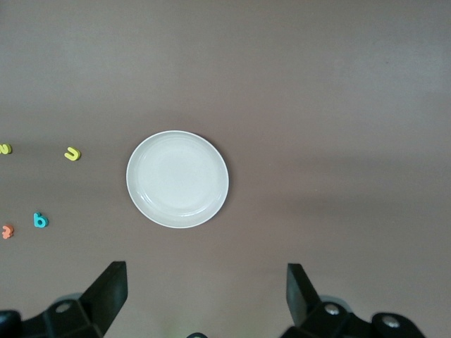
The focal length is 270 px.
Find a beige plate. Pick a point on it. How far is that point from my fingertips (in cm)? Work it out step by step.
Where the fingertips would meet: pixel (209, 269), depth ≈ 16.4 cm
Beige plate: pixel (177, 179), depth ≈ 55.0 cm
Forward = object depth - fingertip depth = 55.0 - 16.4 = 38.6 cm
Right of the fingertips ≈ -8.8 cm
Down from the fingertips ≈ -4.1 cm
Total distance = √(forward² + right² + down²) = √(38.6² + (-8.8)² + (-4.1)²) = 39.8 cm
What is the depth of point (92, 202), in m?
0.57
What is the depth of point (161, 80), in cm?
50.5
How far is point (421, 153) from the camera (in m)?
0.53
